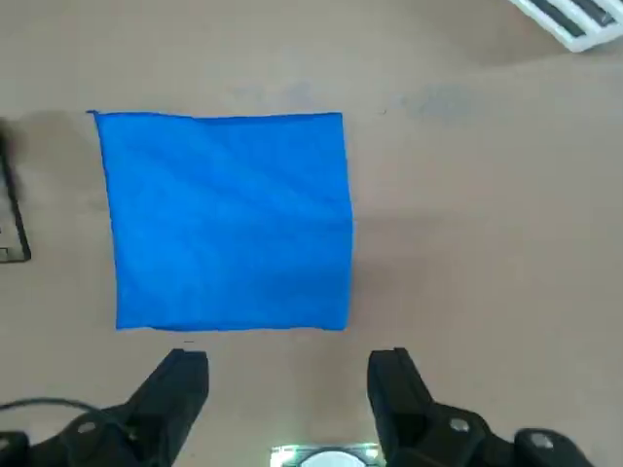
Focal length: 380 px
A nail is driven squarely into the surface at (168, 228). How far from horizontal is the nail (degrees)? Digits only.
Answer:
88
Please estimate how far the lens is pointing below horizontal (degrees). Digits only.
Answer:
78
